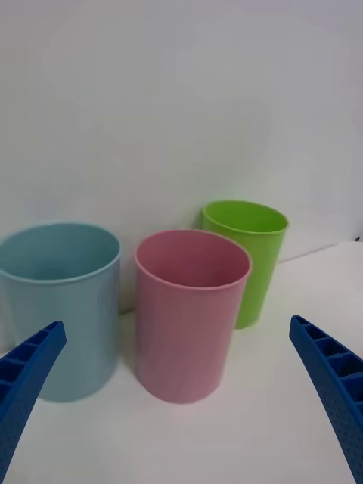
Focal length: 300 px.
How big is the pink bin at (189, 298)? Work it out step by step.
Physical size ≈ 26.4 cm
Opposite edges: (193, 230), (193, 401)
Size in pixels = 401 - 230 = 171 px
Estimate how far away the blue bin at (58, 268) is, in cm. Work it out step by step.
Physical size ≈ 26.3 cm
Opposite edges: (60, 223), (60, 401)
Size in pixels = 401 - 223 = 178 px
Depth = focal length * physical size / size in pixels = 300 * 26.3 / 178 = 44.3 cm
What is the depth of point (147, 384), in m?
0.461
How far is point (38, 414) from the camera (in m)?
0.419
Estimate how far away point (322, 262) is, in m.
0.882
